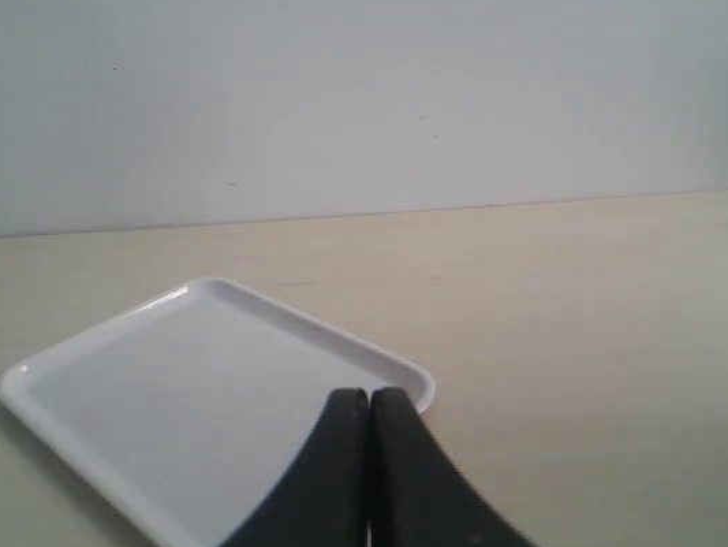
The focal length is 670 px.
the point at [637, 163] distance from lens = 28 inches
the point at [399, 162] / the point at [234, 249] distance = 8 inches
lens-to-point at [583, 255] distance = 24 inches
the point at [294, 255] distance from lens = 25 inches
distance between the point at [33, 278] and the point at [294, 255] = 9 inches
